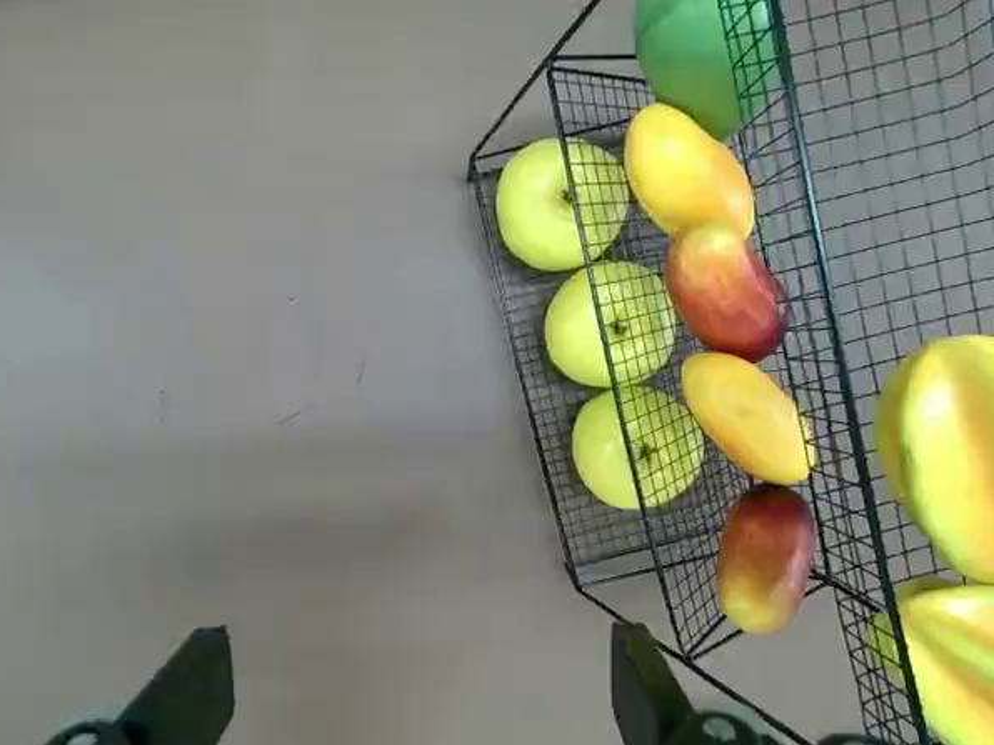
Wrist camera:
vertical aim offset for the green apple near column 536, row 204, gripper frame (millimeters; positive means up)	173
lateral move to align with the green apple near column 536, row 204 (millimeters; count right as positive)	67
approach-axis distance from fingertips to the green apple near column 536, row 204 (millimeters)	394
